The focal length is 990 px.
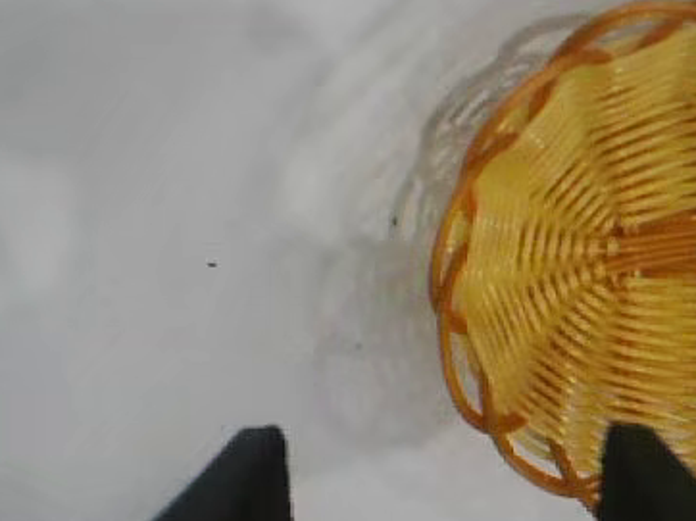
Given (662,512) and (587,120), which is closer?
(662,512)

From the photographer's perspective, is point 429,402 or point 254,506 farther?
point 429,402

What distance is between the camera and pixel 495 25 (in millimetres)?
244

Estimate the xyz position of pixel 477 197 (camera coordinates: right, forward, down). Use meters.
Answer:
(0.029, 0.219, -0.014)

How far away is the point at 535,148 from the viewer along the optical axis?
0.733 feet

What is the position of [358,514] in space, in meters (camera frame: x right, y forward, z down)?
(0.003, 0.263, 0.067)

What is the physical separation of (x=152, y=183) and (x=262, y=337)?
46 millimetres

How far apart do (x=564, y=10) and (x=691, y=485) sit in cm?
16.7

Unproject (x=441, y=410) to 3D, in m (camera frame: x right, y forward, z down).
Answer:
(0.024, 0.258, 0.039)

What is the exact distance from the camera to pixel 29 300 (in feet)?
0.832

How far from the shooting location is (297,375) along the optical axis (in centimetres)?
25.7

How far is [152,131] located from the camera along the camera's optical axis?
0.248m

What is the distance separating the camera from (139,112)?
24.7 centimetres

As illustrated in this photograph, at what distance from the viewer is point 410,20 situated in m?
0.244

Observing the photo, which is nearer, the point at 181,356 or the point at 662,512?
the point at 662,512

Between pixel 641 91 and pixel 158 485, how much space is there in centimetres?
15.5

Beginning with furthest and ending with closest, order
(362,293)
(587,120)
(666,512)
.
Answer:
(362,293)
(587,120)
(666,512)

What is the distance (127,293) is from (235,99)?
5.5 cm

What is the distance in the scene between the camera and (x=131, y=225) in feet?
0.824

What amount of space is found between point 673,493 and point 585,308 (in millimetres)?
143

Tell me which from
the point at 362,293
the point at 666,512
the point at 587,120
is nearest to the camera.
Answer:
the point at 666,512

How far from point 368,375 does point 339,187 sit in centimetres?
4.9

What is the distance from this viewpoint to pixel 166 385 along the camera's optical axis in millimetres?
257
